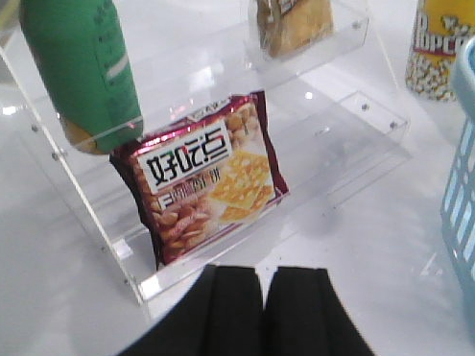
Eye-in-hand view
Query: What would you say the width of the maroon-edged cracker packet is (cm)?
Result: 13.5 cm.
